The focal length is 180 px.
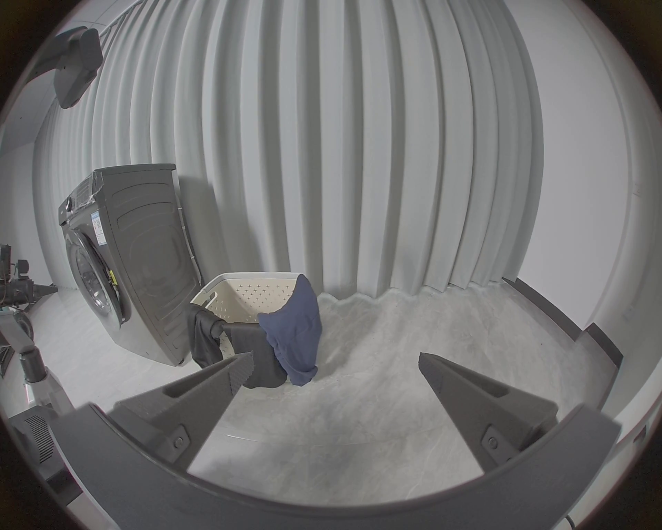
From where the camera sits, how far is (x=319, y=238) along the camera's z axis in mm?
953

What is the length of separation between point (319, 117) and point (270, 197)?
0.46 meters

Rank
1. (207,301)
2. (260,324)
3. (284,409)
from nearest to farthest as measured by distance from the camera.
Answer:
1. (260,324)
2. (284,409)
3. (207,301)

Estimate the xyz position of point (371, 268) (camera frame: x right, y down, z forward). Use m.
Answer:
(0.225, 0.018, 1.003)

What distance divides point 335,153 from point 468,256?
101.7 cm

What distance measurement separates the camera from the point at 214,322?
0.44m

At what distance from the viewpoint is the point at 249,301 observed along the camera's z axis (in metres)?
0.72

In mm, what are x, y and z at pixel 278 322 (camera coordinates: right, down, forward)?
(-133, 143, 428)

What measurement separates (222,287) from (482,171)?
1446 mm

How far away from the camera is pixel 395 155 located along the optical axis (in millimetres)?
749

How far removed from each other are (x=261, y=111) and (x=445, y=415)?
4.590 ft

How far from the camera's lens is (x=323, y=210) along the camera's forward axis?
2.965ft

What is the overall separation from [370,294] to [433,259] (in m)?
0.46

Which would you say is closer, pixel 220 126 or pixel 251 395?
pixel 251 395

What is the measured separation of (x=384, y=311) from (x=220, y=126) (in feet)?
4.21

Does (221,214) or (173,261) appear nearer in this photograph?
(173,261)

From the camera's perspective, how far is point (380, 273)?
98.6 centimetres

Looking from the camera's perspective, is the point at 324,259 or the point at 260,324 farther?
the point at 324,259

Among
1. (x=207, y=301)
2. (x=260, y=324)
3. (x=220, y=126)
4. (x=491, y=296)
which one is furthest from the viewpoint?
(x=491, y=296)

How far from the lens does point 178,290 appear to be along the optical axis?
26.03 inches

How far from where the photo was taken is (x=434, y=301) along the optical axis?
1.03 meters

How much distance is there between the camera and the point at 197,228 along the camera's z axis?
83.3 cm

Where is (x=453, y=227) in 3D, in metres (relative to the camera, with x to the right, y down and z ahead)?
(0.703, -0.218, 0.903)
